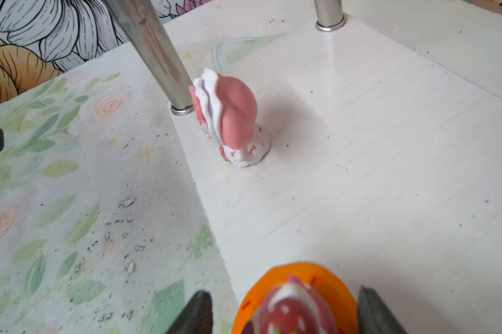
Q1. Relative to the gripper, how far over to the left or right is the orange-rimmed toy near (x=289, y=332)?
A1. Around 0.3 cm to the right.

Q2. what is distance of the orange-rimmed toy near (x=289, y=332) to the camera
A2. The orange-rimmed toy near (x=289, y=332) sits about 8.5 cm away.

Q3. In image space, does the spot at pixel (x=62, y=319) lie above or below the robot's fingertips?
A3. The spot at pixel (x=62, y=319) appears below the robot's fingertips in the image.

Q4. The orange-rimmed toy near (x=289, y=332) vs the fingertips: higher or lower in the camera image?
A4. The orange-rimmed toy near (x=289, y=332) is lower in the camera image.

